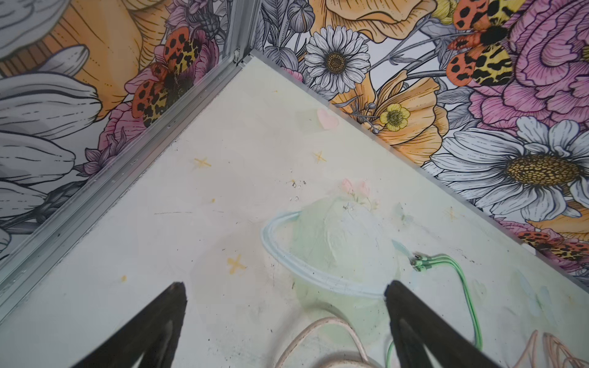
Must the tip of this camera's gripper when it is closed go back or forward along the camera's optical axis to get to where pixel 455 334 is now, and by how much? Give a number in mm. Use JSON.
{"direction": "back", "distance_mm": 29}

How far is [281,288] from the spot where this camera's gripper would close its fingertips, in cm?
18.8

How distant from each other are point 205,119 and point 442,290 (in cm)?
47.7

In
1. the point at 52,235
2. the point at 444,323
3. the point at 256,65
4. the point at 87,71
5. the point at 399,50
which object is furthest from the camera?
the point at 256,65

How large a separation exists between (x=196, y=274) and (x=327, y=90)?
0.415 metres

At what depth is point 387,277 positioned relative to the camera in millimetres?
328

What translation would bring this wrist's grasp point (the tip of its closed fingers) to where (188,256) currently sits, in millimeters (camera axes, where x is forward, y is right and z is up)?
(146, -113, -35)

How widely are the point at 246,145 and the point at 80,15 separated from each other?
0.674 feet

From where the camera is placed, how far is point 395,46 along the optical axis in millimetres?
358

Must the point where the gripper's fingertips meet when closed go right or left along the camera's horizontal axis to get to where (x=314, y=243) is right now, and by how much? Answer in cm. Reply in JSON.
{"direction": "right", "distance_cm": 4.2}

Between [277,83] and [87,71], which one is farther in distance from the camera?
[277,83]

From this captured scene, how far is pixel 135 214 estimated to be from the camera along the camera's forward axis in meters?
0.236

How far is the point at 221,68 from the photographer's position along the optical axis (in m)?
0.430

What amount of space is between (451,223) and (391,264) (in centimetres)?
20.7

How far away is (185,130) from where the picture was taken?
299 millimetres

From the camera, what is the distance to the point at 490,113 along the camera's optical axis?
0.373 metres

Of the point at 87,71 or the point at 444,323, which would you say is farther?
the point at 87,71

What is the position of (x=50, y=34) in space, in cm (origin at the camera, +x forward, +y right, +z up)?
(15.5, -17.9, 10.1)

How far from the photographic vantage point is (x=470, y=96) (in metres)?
0.367

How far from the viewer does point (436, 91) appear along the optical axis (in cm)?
38.1

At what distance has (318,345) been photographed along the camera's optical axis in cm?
25.3

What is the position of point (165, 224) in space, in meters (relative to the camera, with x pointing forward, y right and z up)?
(0.244, -0.143, -0.052)

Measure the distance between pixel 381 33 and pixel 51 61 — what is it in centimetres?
42.2

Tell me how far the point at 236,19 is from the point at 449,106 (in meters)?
0.433

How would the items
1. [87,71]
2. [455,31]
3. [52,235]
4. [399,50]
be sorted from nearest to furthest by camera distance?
[87,71]
[52,235]
[455,31]
[399,50]

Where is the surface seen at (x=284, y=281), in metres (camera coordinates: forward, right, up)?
(0.268, -0.003, -0.126)

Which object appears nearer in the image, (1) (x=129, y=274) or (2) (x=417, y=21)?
(1) (x=129, y=274)
